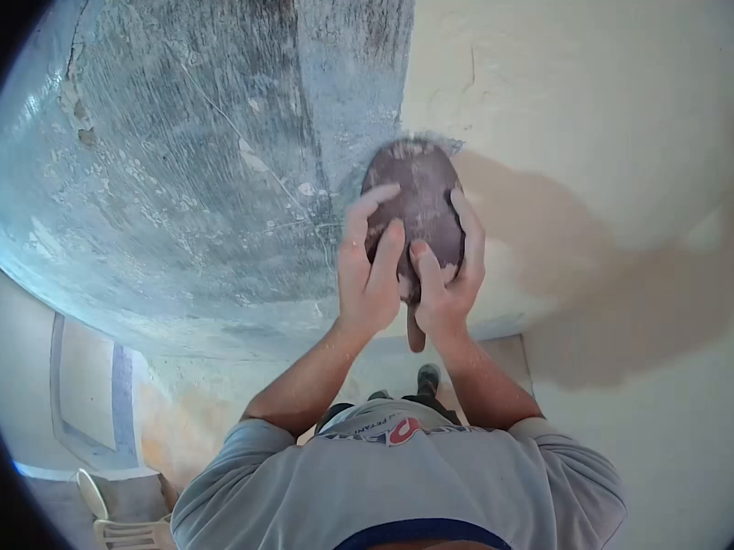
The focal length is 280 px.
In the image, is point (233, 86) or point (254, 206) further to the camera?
point (254, 206)

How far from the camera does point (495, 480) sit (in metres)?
0.175

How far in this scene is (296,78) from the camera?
0.176m

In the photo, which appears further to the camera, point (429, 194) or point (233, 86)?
point (429, 194)

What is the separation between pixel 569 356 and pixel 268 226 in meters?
1.468

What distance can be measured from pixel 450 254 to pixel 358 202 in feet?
0.349

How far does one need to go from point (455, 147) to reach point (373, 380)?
4.175 ft

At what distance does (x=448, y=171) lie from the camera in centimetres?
24.9

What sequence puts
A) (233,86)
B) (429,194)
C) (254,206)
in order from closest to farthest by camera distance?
1. (233,86)
2. (429,194)
3. (254,206)

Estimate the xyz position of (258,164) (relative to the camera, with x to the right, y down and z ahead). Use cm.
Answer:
(-11.4, -11.1, 25.9)

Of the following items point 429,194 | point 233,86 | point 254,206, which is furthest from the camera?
point 254,206

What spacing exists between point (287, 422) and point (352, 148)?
0.346m

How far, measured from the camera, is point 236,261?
1.450 feet

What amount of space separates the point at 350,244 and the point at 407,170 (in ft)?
0.290

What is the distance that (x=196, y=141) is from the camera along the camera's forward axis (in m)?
0.216

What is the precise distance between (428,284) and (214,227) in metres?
0.299

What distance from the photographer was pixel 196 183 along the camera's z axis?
0.269 meters

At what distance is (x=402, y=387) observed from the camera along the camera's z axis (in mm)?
1362

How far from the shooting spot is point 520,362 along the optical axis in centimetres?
144.1

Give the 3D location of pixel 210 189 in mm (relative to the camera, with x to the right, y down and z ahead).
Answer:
(-186, -96, 282)

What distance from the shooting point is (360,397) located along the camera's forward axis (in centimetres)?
135.8

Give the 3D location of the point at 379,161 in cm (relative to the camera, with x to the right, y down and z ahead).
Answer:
(1.0, -10.5, 24.9)
